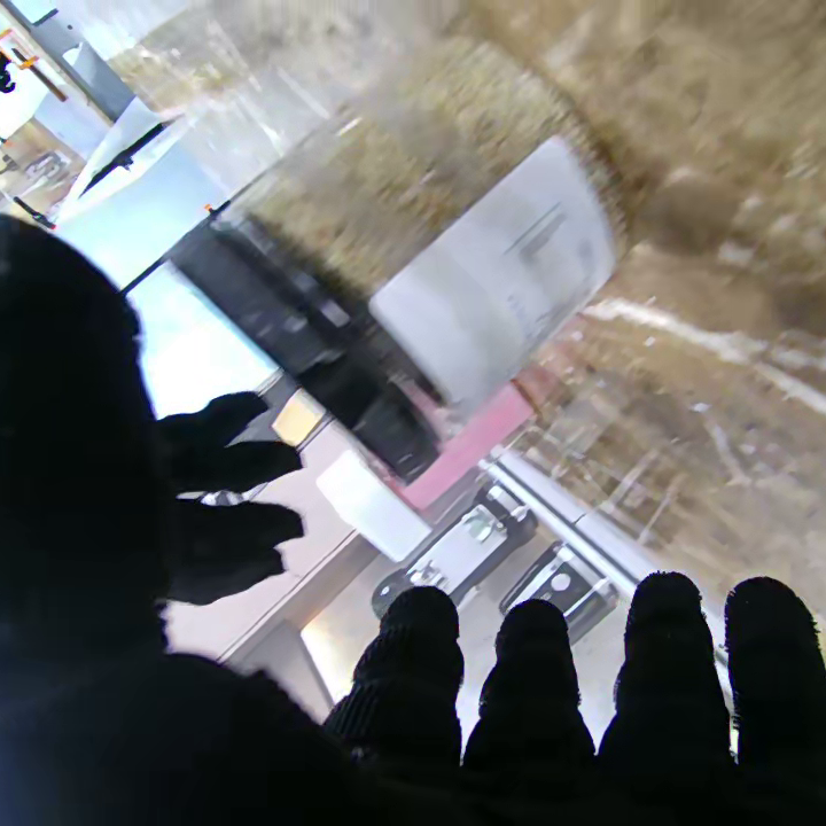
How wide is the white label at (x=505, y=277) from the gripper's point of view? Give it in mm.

36

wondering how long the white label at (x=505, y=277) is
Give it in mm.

57

